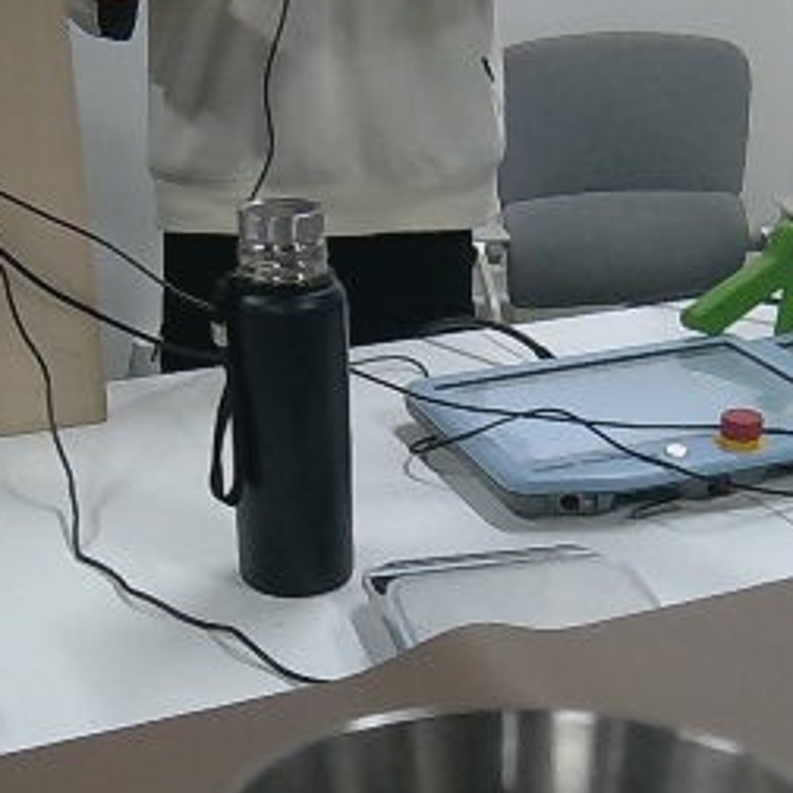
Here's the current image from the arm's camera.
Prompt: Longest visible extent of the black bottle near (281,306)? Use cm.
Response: It comes to about 23.1 cm.

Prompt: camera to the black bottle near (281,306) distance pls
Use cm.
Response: The camera is 80.1 cm from the black bottle near (281,306).

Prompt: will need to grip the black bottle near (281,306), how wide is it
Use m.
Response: Maybe 0.068 m.

